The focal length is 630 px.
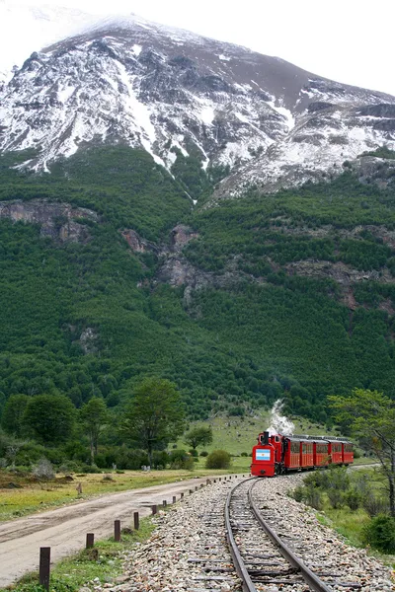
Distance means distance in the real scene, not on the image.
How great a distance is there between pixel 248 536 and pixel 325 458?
38.3 metres

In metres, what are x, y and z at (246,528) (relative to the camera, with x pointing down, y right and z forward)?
(6.63, 1.39, 17.81)

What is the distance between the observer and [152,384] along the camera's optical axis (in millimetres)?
75375

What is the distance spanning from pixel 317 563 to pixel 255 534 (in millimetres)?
4726

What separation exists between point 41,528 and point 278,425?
5766 cm

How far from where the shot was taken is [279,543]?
14.0 m

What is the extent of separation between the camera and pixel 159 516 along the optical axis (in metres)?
23.0

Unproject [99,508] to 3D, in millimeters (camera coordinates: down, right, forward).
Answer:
(9278, -4284, 27250)

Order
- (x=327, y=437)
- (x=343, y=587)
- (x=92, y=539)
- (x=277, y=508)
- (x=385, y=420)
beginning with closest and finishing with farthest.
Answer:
(x=343, y=587)
(x=92, y=539)
(x=277, y=508)
(x=385, y=420)
(x=327, y=437)

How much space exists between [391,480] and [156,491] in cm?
1452

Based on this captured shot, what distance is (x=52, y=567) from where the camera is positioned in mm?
13492

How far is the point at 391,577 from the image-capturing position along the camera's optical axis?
1128cm

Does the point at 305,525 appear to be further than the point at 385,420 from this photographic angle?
No

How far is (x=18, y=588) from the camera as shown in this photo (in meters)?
10.7

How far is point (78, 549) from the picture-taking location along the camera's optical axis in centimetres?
1631

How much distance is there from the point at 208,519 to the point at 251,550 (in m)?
6.84

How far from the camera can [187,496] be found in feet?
104

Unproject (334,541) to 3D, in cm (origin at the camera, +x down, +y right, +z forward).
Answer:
(632, 352, 1609)

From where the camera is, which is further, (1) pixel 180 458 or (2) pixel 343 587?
(1) pixel 180 458

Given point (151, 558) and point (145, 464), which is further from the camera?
point (145, 464)

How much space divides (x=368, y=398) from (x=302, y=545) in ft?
62.4

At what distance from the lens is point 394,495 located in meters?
28.5

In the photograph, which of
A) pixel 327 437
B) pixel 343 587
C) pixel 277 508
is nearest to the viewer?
pixel 343 587
